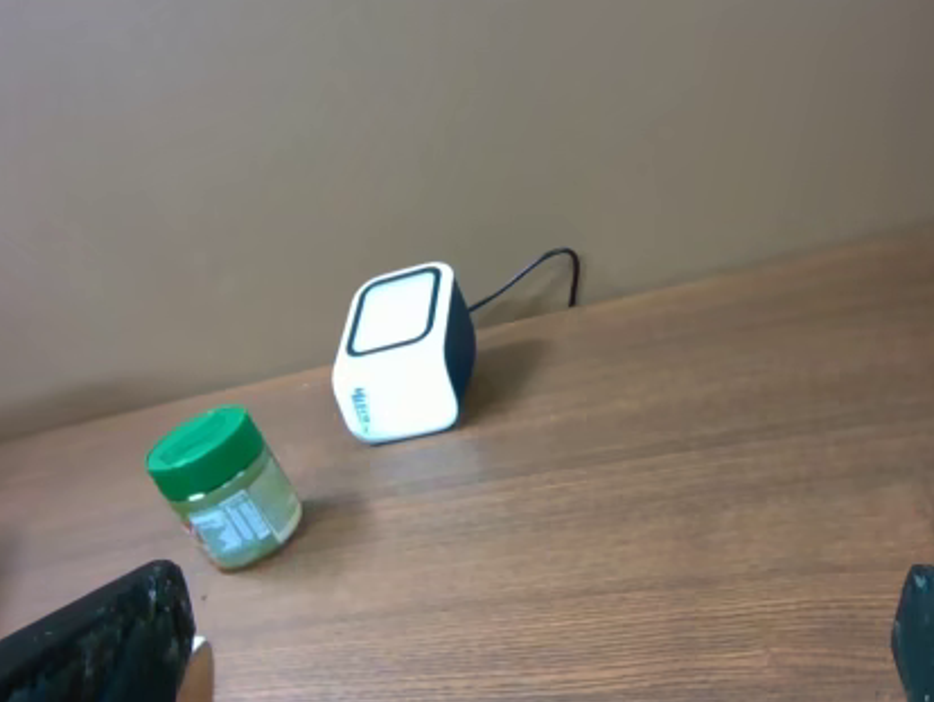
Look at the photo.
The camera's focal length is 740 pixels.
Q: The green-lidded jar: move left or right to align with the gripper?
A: right
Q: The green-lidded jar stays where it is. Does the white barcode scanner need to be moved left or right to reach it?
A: left
